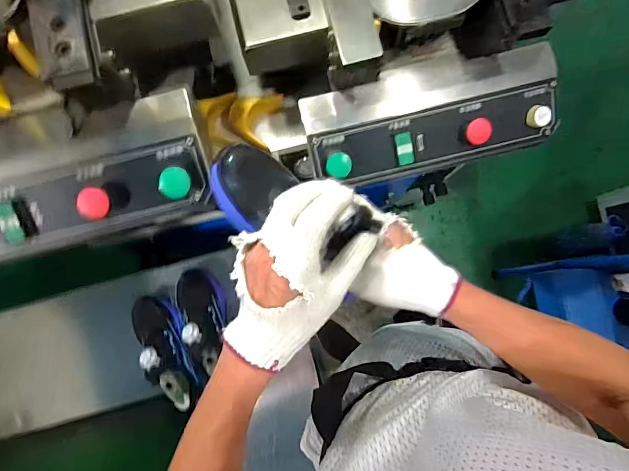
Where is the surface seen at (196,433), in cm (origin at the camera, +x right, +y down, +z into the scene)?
(-10.8, 18.1, 36.1)

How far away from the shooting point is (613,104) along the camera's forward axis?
1.724m

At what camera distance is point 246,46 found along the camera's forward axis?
22.15 inches

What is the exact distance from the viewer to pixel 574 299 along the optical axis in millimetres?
1216

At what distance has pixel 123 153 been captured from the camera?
52.5 centimetres

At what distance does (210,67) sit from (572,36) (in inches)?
70.95

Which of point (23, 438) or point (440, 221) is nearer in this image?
point (23, 438)

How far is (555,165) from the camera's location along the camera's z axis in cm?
144.5

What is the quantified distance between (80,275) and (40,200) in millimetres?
1037

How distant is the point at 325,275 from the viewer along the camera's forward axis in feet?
1.102

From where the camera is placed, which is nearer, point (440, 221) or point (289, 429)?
point (289, 429)

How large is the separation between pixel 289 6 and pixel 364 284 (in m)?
0.425

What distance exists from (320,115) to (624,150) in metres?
1.694

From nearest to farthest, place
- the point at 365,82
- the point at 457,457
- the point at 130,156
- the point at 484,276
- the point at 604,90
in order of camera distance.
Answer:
the point at 457,457
the point at 130,156
the point at 365,82
the point at 484,276
the point at 604,90

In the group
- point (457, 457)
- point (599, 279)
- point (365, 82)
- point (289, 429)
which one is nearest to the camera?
point (457, 457)

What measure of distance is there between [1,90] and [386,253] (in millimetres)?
530

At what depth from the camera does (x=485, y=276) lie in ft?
4.713

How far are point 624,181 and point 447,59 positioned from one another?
151.6cm

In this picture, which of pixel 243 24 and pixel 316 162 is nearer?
pixel 243 24

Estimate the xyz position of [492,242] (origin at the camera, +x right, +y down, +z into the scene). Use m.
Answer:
(0.644, 0.026, 1.427)

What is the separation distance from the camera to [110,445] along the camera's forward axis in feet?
2.969

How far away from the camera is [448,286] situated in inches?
15.11

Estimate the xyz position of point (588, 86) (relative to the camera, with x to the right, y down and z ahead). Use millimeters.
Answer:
(1232, -672, 1777)
